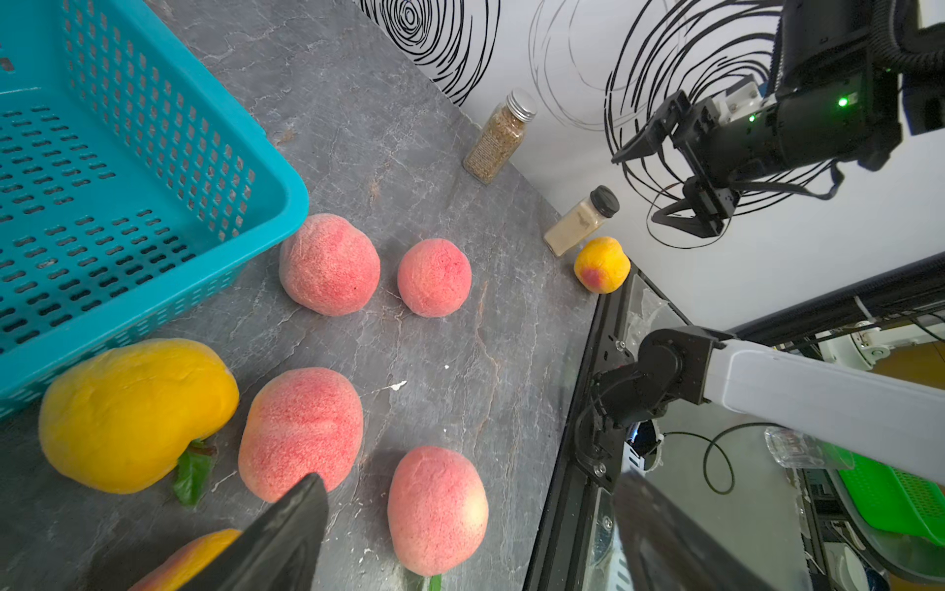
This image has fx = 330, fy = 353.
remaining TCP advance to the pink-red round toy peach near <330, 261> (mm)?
about 172 millimetres
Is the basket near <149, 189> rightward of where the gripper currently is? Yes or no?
no
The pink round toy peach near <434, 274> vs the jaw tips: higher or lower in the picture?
higher
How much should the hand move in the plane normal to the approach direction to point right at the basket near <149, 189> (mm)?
left: 253 millimetres; up: 42 millimetres
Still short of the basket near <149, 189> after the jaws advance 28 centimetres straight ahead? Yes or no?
no
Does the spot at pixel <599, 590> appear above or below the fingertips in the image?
below
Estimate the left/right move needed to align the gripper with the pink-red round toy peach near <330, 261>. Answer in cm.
left: 10.5 centimetres
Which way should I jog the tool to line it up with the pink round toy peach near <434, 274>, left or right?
left
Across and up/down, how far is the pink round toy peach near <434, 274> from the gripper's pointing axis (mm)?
left: 31 millimetres; down: 28 millimetres
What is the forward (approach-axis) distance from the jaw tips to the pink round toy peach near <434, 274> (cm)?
about 21.3 centimetres
